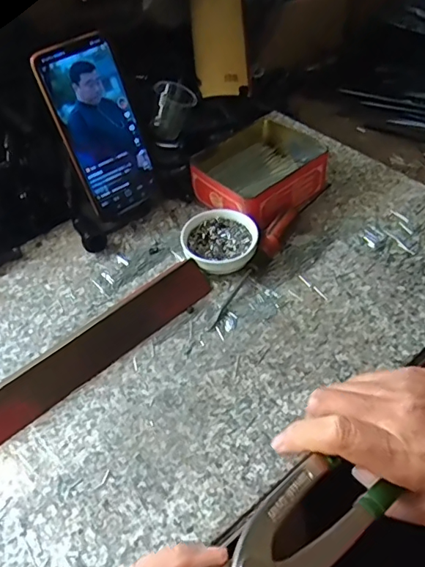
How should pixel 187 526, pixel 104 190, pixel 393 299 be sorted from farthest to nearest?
pixel 104 190 → pixel 393 299 → pixel 187 526

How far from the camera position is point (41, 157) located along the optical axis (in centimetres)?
52.4

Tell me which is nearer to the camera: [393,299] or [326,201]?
[393,299]

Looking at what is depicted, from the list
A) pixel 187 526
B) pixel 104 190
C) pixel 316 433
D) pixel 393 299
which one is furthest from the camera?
pixel 104 190

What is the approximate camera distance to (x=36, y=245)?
1.697ft

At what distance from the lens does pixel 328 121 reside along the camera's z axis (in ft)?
2.31

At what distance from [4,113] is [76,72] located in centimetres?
11.4

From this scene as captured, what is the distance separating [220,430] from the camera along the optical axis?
36.5cm

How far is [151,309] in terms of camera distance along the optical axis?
0.43 meters

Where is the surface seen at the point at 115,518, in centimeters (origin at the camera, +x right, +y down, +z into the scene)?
(-6.6, 15.8, 32.8)

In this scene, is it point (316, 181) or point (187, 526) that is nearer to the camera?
point (187, 526)

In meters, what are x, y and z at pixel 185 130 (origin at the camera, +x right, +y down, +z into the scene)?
(-0.033, -0.181, 0.572)

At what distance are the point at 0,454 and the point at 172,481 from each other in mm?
134

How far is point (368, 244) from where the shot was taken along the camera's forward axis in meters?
0.48

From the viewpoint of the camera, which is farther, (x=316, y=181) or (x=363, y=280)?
(x=316, y=181)

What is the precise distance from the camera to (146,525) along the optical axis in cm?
32.4

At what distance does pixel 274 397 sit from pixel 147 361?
0.11 metres

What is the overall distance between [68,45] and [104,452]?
357mm

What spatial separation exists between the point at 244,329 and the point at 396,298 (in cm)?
13.9

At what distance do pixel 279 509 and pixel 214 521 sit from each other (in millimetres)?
119

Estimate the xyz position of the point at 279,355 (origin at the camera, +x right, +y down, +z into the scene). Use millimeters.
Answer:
(55, 60, 406)

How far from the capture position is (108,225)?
516 millimetres

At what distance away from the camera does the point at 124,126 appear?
485 mm
